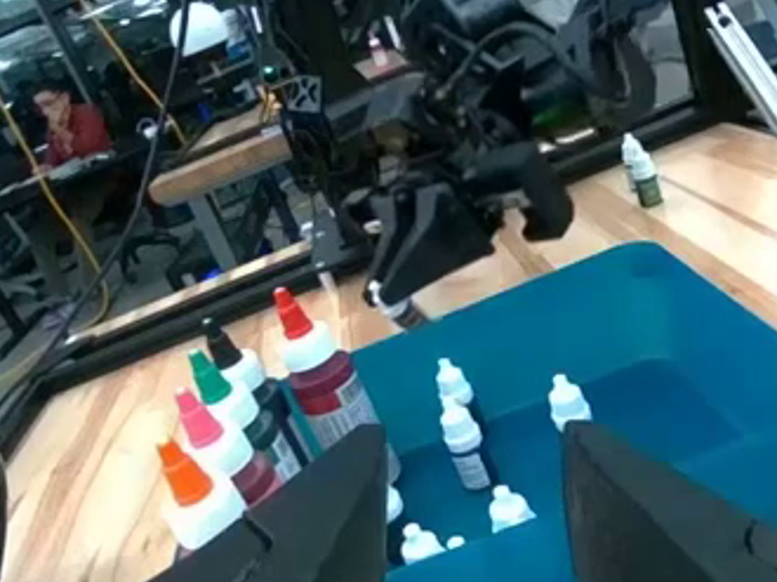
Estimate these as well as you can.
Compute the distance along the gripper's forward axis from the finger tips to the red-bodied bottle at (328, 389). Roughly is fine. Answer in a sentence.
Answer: The approach-axis offset between the TCP and the red-bodied bottle at (328, 389) is 10 in.
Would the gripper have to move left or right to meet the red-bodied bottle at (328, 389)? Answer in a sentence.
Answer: Relative to the gripper, the red-bodied bottle at (328, 389) is on the left.
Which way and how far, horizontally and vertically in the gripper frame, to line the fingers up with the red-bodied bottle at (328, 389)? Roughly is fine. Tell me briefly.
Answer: Shift 2 in left and 4 in down.
